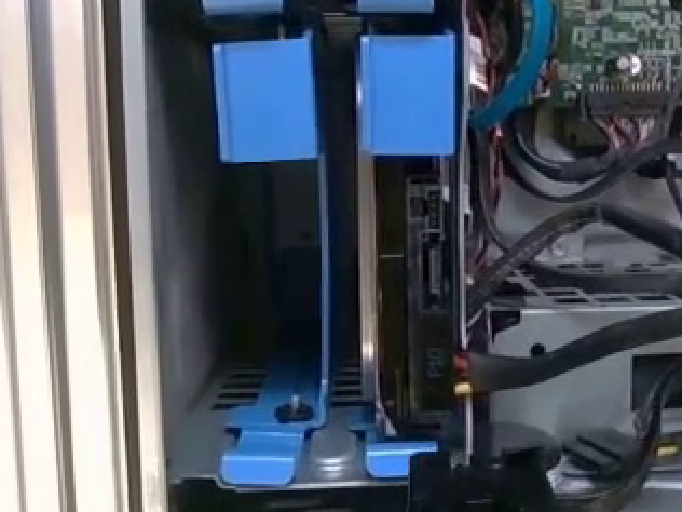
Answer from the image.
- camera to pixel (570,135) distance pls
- 0.325 metres
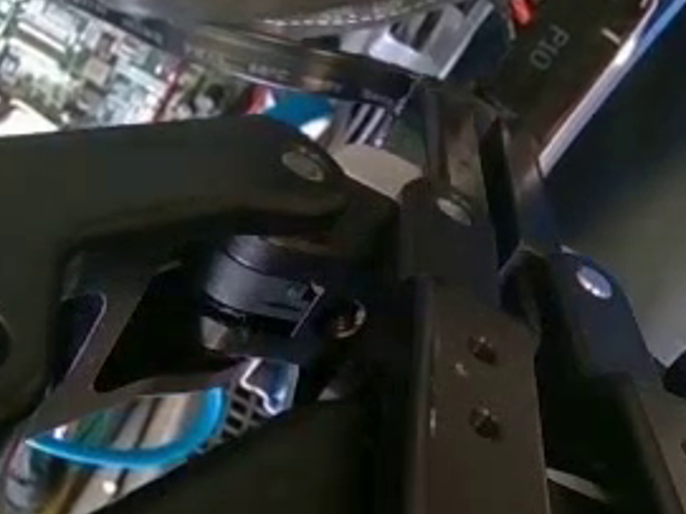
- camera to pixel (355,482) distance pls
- 0.084 metres
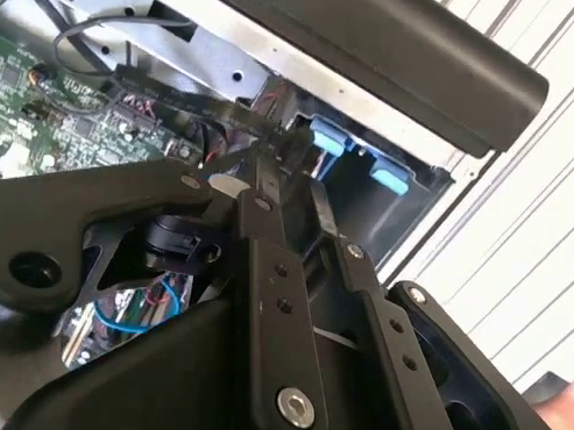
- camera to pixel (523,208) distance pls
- 0.370 metres
